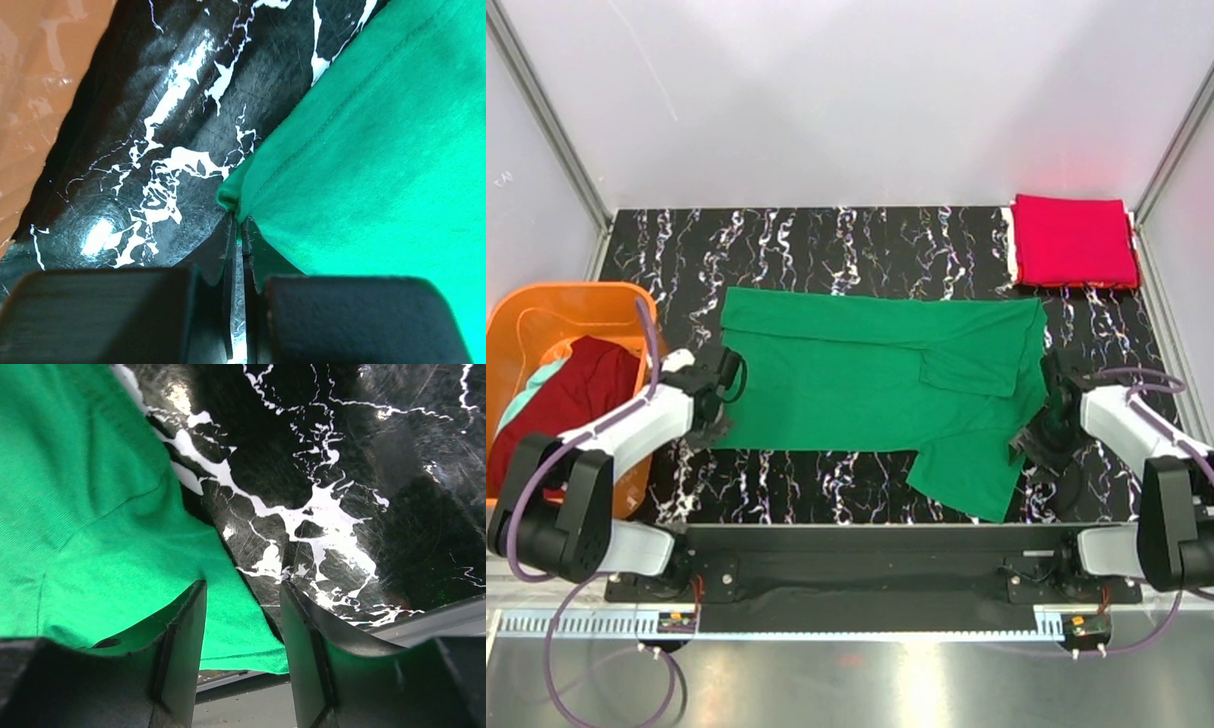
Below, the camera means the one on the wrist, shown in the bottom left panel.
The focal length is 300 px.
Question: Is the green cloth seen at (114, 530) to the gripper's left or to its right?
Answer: left

